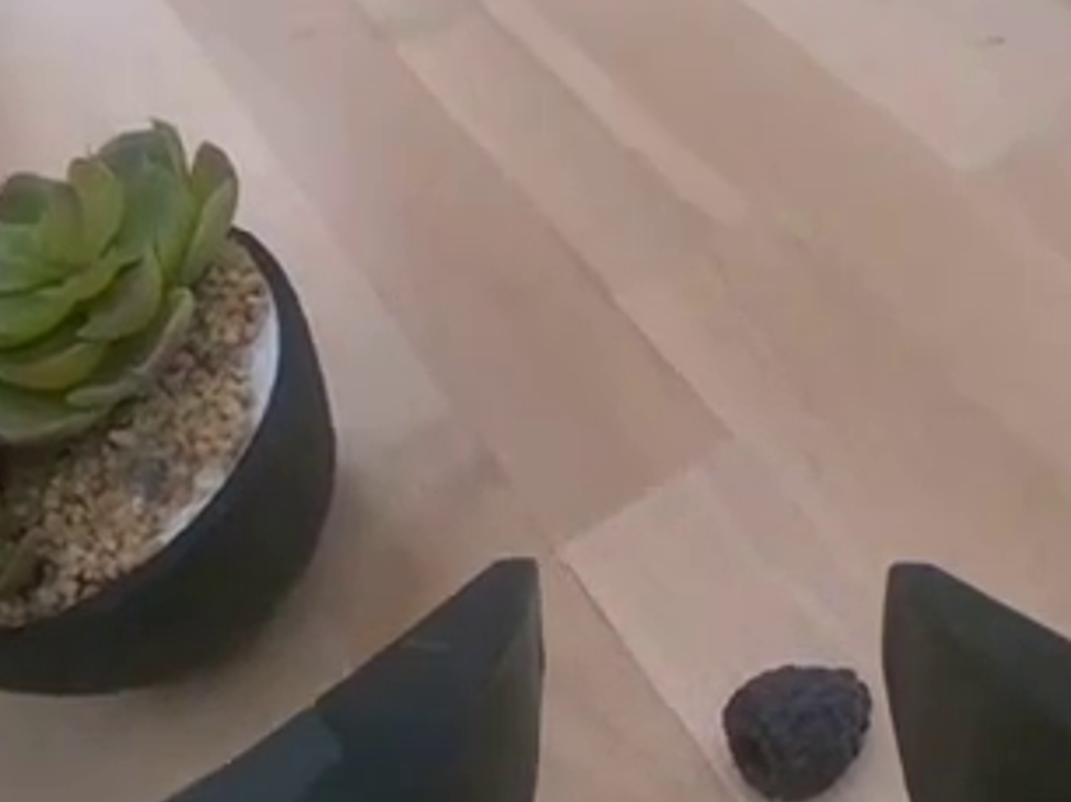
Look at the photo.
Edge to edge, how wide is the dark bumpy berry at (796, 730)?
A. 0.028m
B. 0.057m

A.

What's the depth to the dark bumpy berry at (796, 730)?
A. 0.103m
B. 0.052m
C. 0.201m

C.

